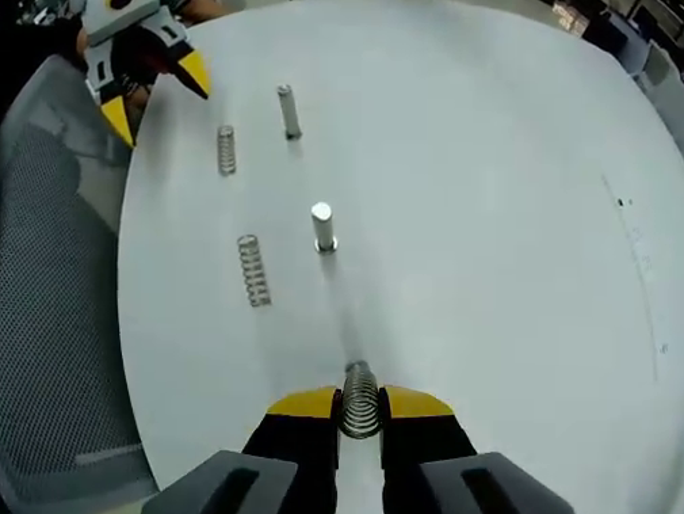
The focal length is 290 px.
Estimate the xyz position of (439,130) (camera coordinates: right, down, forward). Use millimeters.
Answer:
(96, -126, 255)

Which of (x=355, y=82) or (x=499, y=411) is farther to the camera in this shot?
(x=355, y=82)

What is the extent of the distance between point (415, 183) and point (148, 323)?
0.259 m

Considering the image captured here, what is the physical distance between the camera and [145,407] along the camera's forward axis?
177 millimetres

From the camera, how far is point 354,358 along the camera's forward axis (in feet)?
0.628

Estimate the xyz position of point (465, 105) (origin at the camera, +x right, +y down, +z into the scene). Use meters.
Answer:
(0.137, -0.172, 0.270)

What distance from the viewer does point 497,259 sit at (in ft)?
0.701

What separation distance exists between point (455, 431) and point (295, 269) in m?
0.165

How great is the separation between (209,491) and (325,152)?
24.9 cm

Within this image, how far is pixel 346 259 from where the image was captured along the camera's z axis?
0.702 feet

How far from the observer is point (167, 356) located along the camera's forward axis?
0.629 feet

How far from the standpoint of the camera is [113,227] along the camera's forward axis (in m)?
0.251

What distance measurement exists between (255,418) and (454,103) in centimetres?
35.5

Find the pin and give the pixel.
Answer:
[355,374]

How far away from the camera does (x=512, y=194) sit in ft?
0.767

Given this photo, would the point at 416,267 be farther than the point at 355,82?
No

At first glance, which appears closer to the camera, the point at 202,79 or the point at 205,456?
the point at 205,456

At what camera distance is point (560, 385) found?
0.584 feet
